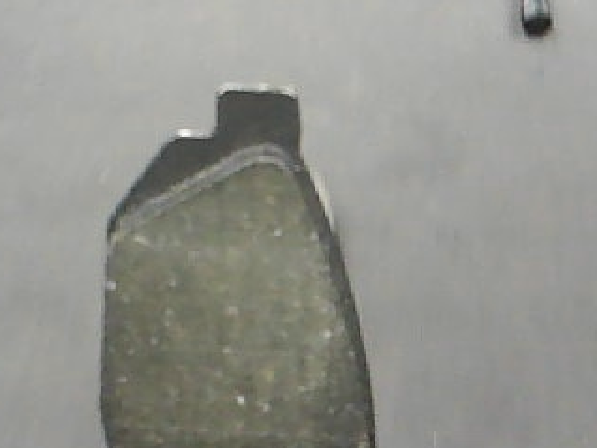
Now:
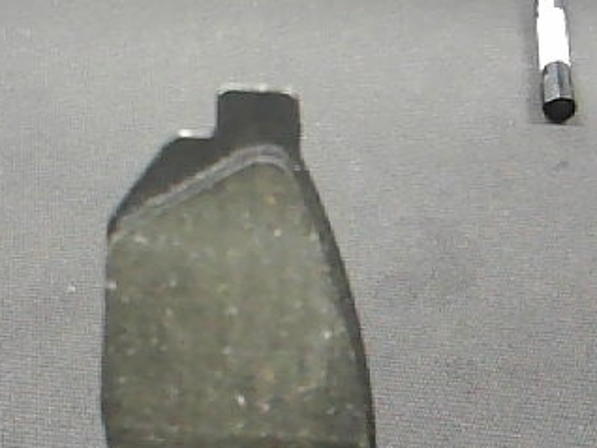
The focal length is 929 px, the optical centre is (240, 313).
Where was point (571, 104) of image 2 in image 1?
[548, 22]
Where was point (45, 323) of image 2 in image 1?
[83, 204]
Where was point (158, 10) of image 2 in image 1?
out of view
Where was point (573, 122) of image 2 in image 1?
[549, 37]
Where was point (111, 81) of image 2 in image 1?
[133, 8]
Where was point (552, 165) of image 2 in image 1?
[531, 73]
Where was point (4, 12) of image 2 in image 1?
out of view
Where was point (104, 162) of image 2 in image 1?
[129, 75]
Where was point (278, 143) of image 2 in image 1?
moved
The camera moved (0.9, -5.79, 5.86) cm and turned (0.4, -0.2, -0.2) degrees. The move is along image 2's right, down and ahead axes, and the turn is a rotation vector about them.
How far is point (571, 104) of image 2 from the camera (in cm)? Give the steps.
In image 1: (548, 22)
Lens distortion: small
Corrected for the turn = (548, 22) rotated by (-0.4, 0.2, 0.2) degrees = (552, 30)
Shift in y = 30 - 104 = -74 px
Pixels from centre = 30 - 313 = -283 px
Depth = (focal length × move down - pixels from centre × move ahead) / shift = (929 × (-5.79) - (-283) × 5.86) / (-74) = (-5378.91 - (-1658.38)) / (-74) = -3720.53 / (-74) = 50.3 cm
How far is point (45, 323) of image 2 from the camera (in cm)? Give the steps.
In image 1: (83, 204)
Lens distortion: small
Corrected for the turn = (83, 204) rotated by (-0.4, 0.2, 0.2) degrees = (87, 210)
Shift in y = 210 - 323 = -113 px
Pixels from centre = 210 - 313 = -103 px
Depth = (focal length × move down - pixels from centre × move ahead) / shift = (929 × (-5.79) - (-103) × 5.86) / (-113) = (-5378.91 - (-603.58)) / (-113) = -4775.33 / (-113) = 42.3 cm
